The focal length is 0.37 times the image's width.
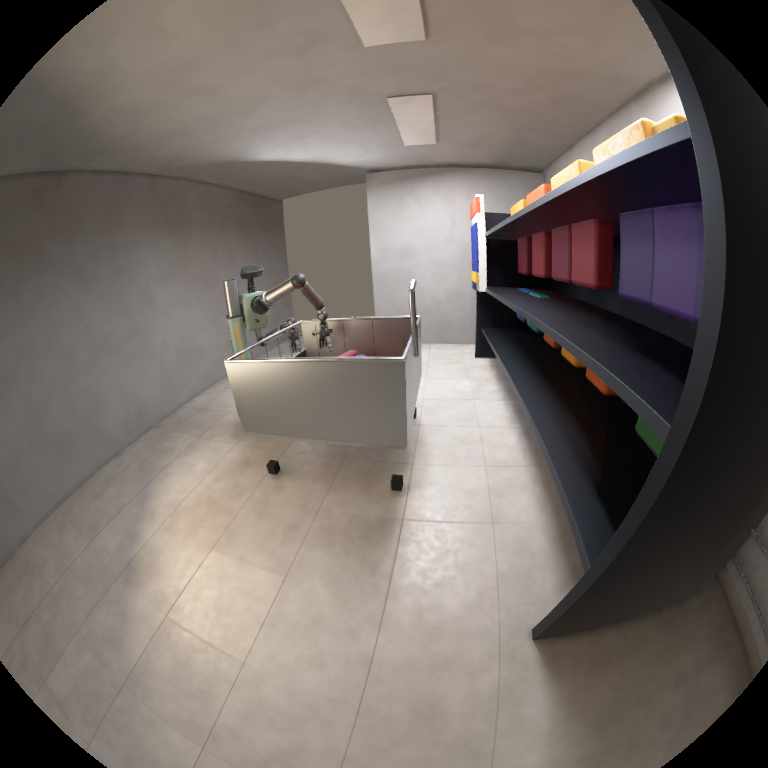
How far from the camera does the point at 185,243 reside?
2.426 m

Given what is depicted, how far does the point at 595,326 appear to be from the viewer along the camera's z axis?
1142mm

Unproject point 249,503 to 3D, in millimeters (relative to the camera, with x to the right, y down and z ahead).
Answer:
(-774, 688, 1418)

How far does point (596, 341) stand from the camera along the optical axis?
0.899 m

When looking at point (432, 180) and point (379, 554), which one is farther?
point (432, 180)

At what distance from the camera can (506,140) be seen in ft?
6.752

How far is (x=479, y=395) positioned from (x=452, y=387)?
0.965 feet

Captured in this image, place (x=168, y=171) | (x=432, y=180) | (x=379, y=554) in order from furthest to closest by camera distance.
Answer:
1. (x=432, y=180)
2. (x=168, y=171)
3. (x=379, y=554)

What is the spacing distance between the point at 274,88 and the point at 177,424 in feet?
9.806

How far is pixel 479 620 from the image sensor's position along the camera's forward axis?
2.539 ft

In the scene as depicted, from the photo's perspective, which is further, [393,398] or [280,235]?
[280,235]

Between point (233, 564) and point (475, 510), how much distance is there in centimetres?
123.2

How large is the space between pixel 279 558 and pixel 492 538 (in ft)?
3.277

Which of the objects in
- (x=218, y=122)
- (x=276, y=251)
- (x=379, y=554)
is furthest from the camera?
(x=276, y=251)

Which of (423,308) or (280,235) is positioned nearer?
(423,308)

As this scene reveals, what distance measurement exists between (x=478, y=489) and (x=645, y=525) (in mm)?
1147

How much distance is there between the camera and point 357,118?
1.751 metres

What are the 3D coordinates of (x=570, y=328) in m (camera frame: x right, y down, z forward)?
(0.850, -0.253, 1.092)

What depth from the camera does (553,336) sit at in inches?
41.76

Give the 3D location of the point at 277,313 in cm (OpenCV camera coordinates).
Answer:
(-183.6, -121.5, 458.5)

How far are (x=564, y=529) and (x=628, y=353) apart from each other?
2.926 feet

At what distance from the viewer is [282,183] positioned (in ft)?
10.818

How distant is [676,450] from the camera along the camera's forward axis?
287mm
